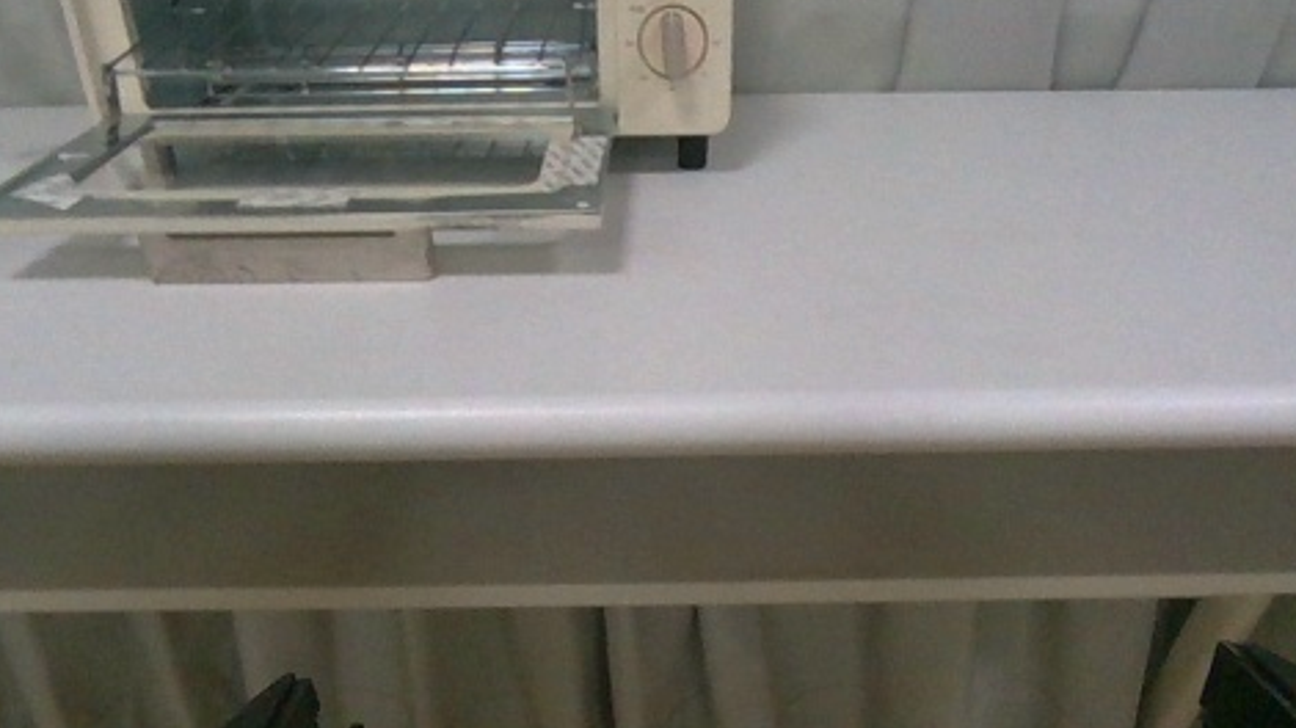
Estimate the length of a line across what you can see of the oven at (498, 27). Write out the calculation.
True size: about 39.8 cm
Edge pixels: (70, 33), (732, 24)
Size in the image = sqrt((732 - 70)^2 + (33 - 24)^2) = 662 px
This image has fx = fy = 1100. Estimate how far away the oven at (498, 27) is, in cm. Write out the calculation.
Depth = focal length * true size / size in the image = 1100 * 39.8 / 662 = 66.1 cm
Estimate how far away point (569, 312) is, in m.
0.50
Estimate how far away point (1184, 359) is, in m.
0.47
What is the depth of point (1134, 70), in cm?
75.8
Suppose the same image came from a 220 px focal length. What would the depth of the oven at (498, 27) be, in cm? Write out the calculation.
Depth = focal length * true size / size in the image = 220 * 39.8 / 662 = 13.2 cm
